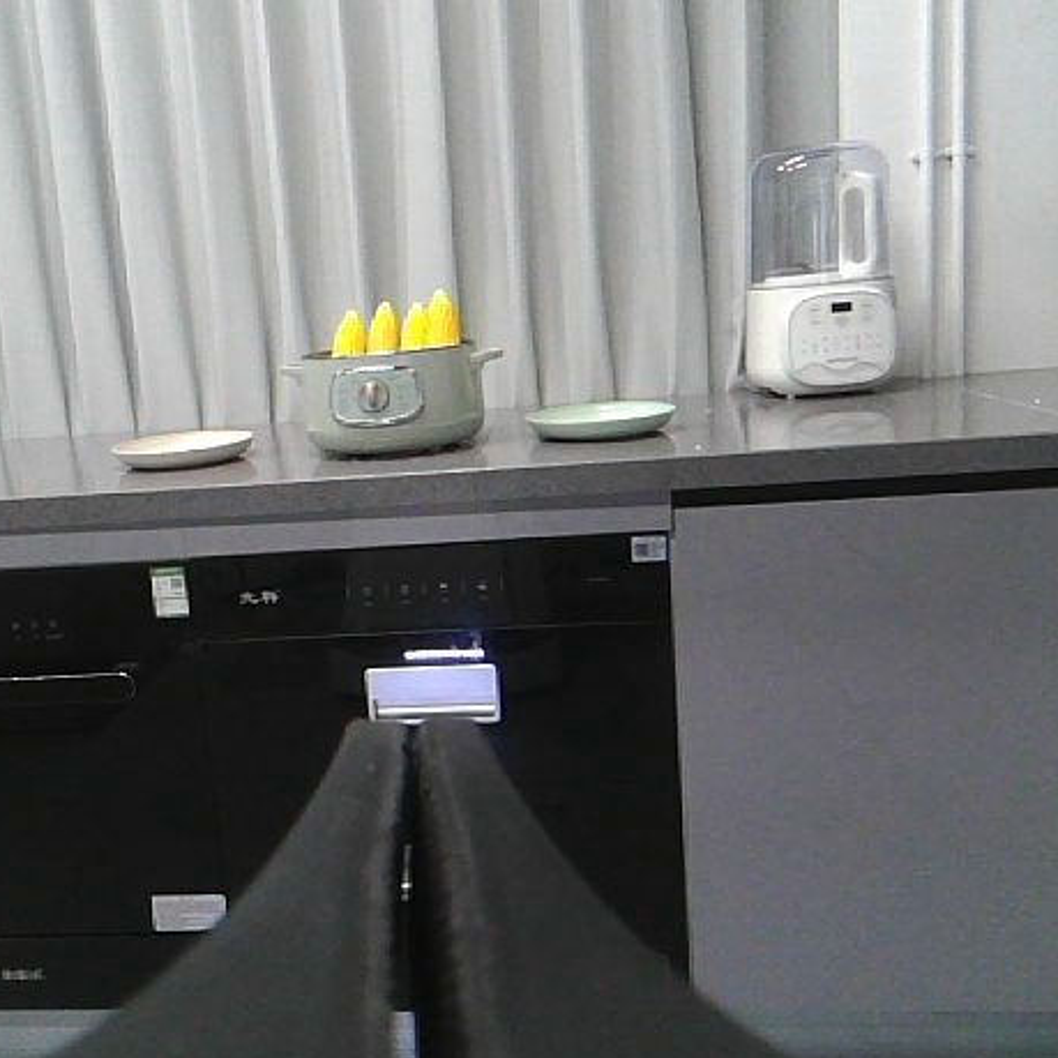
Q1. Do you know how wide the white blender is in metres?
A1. Roughly 0.21 metres.

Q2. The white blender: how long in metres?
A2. Roughly 0.36 metres.

